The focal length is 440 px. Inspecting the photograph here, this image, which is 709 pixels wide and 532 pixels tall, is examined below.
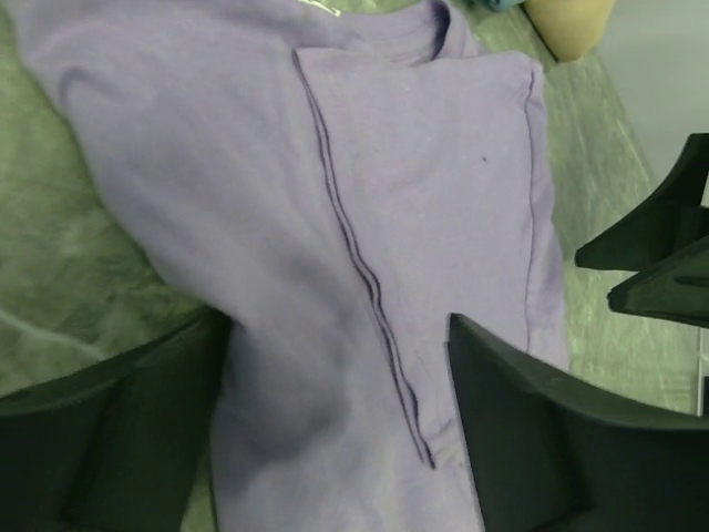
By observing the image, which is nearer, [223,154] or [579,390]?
[579,390]

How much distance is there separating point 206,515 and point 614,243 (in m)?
0.318

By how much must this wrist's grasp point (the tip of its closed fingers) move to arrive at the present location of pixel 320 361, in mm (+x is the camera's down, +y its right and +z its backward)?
(20, -7, -29)

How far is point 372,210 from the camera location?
0.211 meters

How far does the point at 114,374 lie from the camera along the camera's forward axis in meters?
0.088

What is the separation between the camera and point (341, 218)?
196mm

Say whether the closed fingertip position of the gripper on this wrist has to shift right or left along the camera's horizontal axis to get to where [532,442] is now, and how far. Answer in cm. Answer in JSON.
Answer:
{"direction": "right", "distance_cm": 3.8}

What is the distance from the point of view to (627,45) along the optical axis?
485mm

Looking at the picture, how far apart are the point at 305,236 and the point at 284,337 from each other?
0.043 m

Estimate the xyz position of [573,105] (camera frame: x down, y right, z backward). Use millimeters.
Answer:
(-154, 208, -406)

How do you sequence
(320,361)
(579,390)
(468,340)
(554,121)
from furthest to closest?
1. (554,121)
2. (320,361)
3. (468,340)
4. (579,390)

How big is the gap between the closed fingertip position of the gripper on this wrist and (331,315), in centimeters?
3.6

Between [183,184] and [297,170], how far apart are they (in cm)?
5.0

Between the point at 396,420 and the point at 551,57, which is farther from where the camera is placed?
the point at 551,57

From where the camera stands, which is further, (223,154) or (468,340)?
(223,154)

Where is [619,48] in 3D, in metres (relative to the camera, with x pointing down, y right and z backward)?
(-0.252, 0.305, -0.489)

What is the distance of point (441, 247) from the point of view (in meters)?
0.241

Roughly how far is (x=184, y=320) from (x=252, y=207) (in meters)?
0.050

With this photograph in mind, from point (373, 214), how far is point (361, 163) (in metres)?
0.025

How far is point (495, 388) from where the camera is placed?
0.315ft

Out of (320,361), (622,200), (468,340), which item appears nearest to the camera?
(468,340)

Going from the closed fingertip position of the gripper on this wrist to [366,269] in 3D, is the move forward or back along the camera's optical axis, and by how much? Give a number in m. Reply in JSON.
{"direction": "forward", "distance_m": 0.053}

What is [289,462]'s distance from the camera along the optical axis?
0.162m

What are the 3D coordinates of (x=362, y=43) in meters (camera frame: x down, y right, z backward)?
(-0.117, 0.005, -0.225)

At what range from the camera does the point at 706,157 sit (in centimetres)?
29.3

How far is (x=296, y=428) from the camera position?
0.544 feet

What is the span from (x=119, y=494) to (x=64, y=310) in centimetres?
6.6
